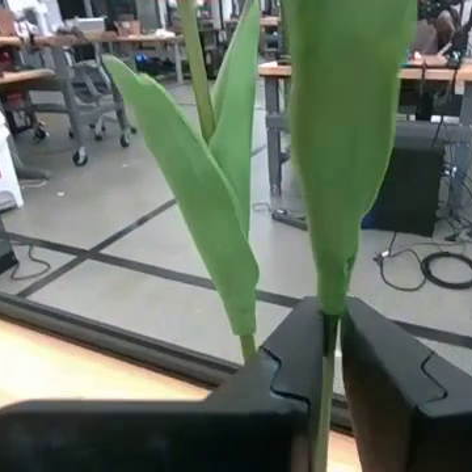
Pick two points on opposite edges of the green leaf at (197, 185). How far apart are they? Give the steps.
Physical size ≈ 1.5 cm
Opposite edges: (176, 196), (222, 174)
Size in the image = √((222 - 176)² + (196 - 174)²) = 51 px
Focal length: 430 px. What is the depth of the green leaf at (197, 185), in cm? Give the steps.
Distance = focal length · physical size / size in the image = 430 · 1.5 / 51 = 12.6 cm
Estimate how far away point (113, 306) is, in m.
1.84
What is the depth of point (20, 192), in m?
2.81
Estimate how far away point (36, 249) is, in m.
2.29
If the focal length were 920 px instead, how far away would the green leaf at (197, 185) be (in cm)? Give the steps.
Distance = focal length · physical size / size in the image = 920 · 1.5 / 51 = 27.1 cm
